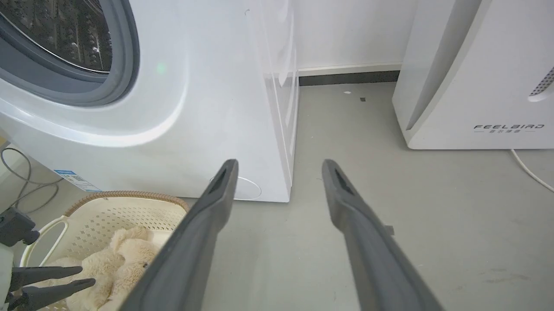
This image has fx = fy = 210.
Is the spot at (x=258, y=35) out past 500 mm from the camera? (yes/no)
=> no
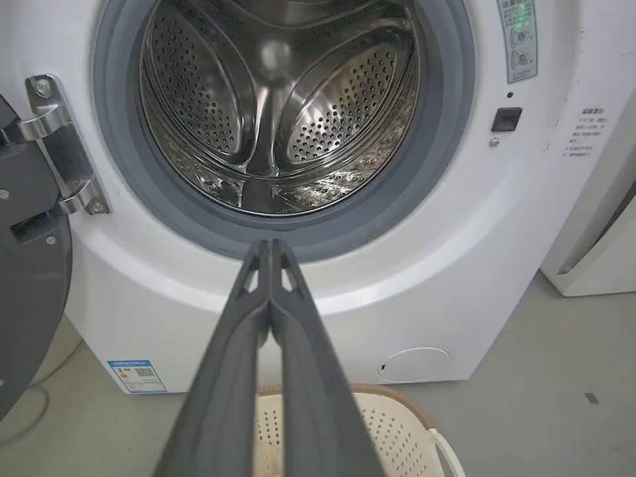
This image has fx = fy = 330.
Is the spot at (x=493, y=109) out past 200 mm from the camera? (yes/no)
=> yes
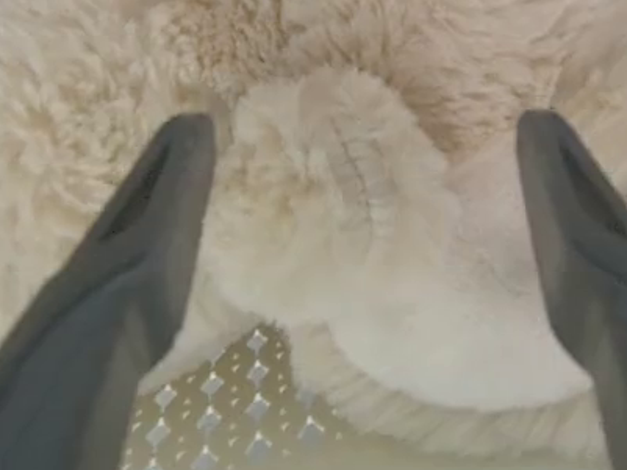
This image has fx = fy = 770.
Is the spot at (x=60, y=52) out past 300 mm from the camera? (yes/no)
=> no
